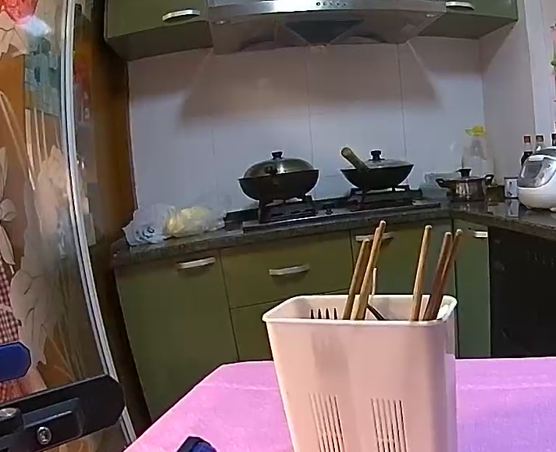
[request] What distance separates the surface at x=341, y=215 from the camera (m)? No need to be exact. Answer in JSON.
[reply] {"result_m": 1.8}
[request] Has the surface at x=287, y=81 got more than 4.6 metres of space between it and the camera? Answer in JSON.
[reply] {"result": false}
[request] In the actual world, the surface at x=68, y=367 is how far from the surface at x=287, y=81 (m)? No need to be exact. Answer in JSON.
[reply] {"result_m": 1.6}
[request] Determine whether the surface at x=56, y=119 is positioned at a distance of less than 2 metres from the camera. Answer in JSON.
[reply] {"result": true}
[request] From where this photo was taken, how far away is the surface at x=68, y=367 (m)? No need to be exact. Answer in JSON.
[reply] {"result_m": 1.2}
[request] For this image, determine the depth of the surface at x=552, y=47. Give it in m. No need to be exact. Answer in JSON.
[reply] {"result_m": 1.8}
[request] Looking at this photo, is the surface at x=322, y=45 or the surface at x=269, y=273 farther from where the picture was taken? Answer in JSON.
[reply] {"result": "surface at x=322, y=45"}
